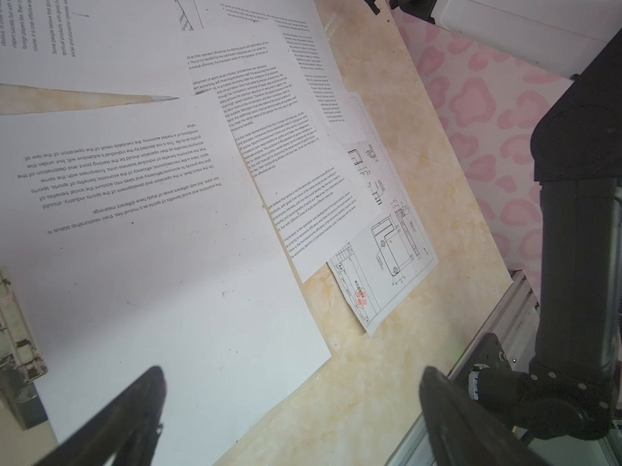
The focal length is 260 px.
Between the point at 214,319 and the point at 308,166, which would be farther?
the point at 308,166

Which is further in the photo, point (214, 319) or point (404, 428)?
point (404, 428)

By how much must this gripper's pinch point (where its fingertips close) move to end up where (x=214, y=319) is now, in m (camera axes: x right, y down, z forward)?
(-0.079, 0.021, 0.134)

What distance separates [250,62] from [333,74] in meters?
0.144

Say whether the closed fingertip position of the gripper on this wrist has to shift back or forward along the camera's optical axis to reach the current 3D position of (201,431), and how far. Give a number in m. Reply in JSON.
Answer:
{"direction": "forward", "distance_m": 0.108}

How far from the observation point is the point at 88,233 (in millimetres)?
191

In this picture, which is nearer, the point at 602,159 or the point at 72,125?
the point at 72,125

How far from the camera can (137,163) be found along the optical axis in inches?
8.79

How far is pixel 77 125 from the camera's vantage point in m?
0.205

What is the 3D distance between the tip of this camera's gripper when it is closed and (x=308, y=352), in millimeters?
186

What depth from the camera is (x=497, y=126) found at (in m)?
0.553

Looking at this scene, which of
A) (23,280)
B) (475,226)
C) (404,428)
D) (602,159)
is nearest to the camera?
(23,280)

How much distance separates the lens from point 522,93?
0.514 metres

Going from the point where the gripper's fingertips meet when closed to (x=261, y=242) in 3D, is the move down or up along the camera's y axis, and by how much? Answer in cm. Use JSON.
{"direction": "up", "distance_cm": 4.1}

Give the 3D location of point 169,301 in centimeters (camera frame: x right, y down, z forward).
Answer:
(-12.0, 5.4, 21.2)

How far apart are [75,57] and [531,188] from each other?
72.0 centimetres

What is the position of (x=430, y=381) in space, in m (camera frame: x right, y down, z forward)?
(0.040, 0.047, 0.092)

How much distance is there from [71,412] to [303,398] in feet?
0.598

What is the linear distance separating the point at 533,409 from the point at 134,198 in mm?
467

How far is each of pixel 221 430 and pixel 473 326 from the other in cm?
40.7

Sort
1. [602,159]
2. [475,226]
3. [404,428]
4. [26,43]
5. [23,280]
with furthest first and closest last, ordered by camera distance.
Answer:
[475,226], [404,428], [602,159], [26,43], [23,280]

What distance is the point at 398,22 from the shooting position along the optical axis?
2.048ft

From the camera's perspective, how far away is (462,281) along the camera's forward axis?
459 mm

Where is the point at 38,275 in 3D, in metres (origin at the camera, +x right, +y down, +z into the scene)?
(-0.191, 0.028, 0.169)

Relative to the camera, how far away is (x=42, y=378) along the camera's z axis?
15.9cm

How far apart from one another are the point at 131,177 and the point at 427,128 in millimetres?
518

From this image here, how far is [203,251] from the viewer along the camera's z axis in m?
0.237
